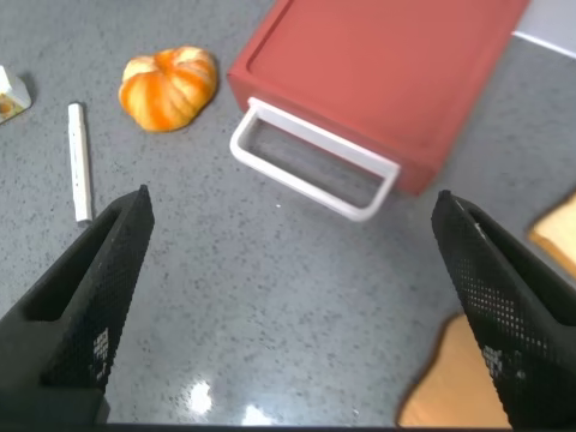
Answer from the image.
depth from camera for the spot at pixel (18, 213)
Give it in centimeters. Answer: Depth: 41.7 cm.
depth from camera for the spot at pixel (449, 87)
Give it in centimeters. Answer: Depth: 32.1 cm.
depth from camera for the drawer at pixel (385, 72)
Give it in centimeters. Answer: Depth: 33.0 cm.
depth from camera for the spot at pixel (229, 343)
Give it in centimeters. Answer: Depth: 35.8 cm.
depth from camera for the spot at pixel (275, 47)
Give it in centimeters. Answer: Depth: 34.9 cm.
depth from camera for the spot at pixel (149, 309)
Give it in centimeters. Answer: Depth: 37.4 cm.
